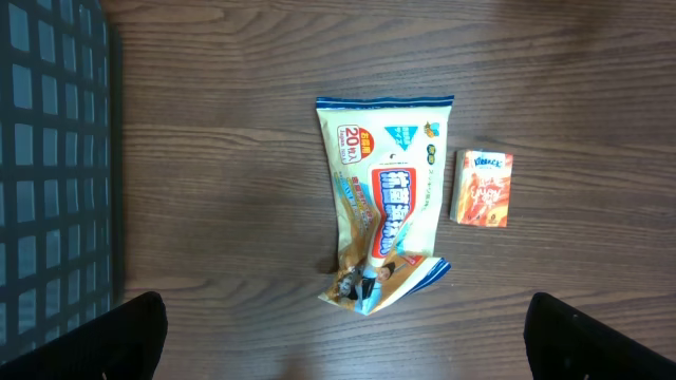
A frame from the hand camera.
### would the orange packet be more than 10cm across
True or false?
false

